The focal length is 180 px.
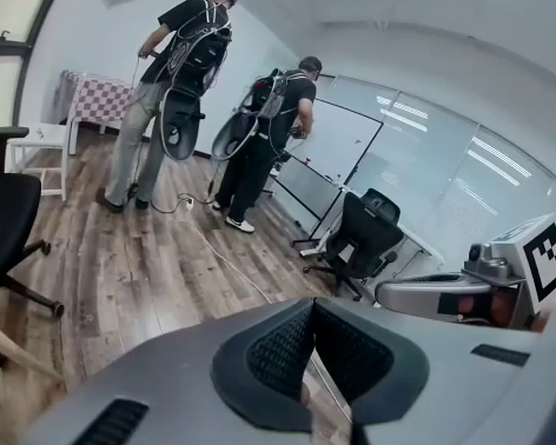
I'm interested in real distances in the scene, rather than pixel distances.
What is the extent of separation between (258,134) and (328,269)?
142.9 cm

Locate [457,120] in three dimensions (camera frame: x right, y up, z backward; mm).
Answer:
(1942, 1142, -1174)

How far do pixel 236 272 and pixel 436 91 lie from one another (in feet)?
9.536

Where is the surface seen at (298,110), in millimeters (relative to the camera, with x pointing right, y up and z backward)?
(145, 947, -1331)

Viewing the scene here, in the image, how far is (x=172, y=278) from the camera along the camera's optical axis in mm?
1039

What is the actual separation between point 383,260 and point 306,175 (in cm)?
141.2

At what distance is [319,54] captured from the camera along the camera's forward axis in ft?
8.209

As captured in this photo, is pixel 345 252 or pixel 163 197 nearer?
pixel 345 252

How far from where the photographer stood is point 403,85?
1.564 meters

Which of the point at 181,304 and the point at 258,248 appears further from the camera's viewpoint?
the point at 258,248

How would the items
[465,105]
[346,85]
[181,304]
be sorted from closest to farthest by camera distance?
1. [181,304]
2. [465,105]
3. [346,85]

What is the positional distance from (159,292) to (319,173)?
1.917m

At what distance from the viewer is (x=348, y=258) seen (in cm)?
135.3

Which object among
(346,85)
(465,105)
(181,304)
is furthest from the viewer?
(346,85)

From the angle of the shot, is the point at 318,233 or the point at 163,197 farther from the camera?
the point at 318,233

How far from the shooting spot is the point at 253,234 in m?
1.892

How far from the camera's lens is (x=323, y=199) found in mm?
2064

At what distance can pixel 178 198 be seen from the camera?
5.763 ft

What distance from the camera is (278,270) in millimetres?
1592

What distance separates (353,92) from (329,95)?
0.442 metres

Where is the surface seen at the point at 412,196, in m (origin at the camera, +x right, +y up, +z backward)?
(1.474, 0.286, -1.597)

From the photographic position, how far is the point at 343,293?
1.629 metres

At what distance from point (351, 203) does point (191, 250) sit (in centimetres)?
124.1
